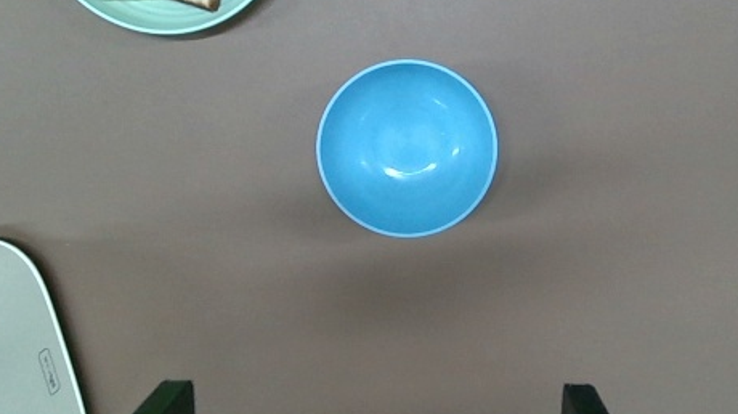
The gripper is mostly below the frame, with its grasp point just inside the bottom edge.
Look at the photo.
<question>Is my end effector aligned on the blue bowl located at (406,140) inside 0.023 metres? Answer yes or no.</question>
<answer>No.</answer>
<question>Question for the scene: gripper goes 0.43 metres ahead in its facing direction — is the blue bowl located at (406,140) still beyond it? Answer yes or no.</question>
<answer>No.</answer>
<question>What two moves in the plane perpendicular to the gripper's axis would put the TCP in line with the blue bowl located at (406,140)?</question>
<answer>Left 0.001 metres, then up 0.050 metres.</answer>
